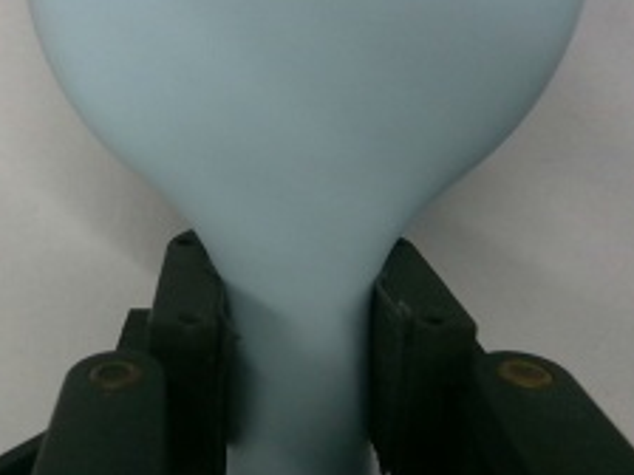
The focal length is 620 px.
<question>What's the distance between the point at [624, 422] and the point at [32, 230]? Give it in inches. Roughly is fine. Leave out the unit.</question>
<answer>5</answer>
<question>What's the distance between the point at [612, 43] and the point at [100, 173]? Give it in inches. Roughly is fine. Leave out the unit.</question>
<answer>4</answer>
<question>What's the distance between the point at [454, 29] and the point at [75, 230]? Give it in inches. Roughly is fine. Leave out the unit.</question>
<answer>3</answer>
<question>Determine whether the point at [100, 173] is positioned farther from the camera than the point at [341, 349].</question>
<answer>Yes.</answer>
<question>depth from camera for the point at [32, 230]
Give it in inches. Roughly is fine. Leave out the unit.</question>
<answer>5</answer>
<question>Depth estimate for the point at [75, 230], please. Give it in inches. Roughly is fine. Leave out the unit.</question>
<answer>5</answer>
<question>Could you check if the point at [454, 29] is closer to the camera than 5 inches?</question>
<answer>Yes.</answer>
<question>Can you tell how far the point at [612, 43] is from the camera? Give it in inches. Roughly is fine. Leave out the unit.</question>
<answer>5</answer>
